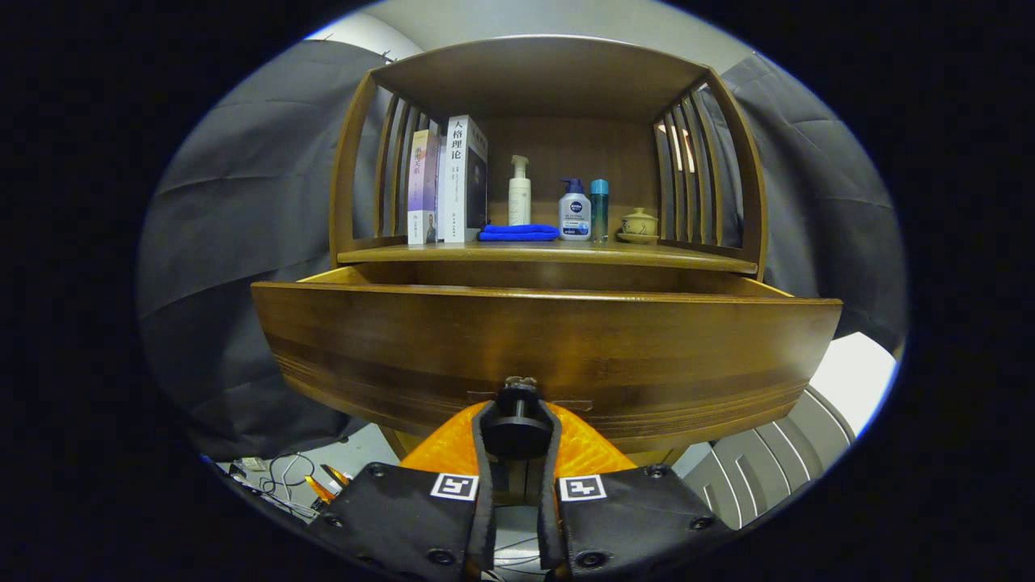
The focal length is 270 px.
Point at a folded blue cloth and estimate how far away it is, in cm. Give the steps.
Position in the image: (518, 234)
Edges: (479, 233), (559, 232)
Span in the image = sqrt((559 - 479)^2 + (233 - 232)^2) = 80 px
Actual span: about 13.5 cm
Depth = focal length * actual span / span in the image = 270 * 13.5 / 80 = 45.6 cm
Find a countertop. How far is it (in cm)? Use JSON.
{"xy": [695, 256], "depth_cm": 24.6}
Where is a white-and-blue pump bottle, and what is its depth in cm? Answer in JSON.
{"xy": [576, 210], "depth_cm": 45.7}
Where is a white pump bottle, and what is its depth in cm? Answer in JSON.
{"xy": [520, 191], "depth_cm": 46.2}
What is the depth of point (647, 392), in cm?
14.7
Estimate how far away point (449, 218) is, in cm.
39.4
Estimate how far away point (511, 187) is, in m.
0.467
